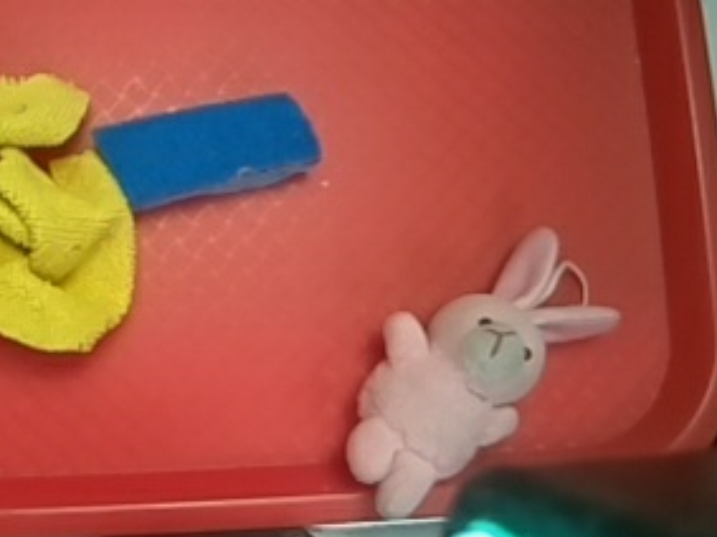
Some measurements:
farther one between the surface at [107, 257] and the surface at [414, 54]	the surface at [414, 54]
sensor-to-surface at [350, 231] distance	30.9 cm
the surface at [649, 376] distance from lens	33.3 cm
